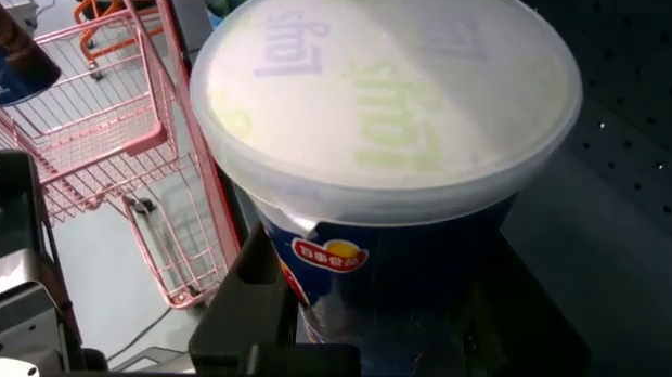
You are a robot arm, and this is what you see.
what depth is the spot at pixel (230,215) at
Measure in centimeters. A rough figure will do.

31 cm from the camera.

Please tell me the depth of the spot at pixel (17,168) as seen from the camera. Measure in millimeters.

It's 527 mm away.

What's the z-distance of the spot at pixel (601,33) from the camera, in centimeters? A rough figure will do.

Roughly 25 cm from the viewpoint.

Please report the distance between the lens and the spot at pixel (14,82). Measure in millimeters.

351 mm or so.

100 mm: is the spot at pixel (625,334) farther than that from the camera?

yep

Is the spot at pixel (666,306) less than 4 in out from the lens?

nope

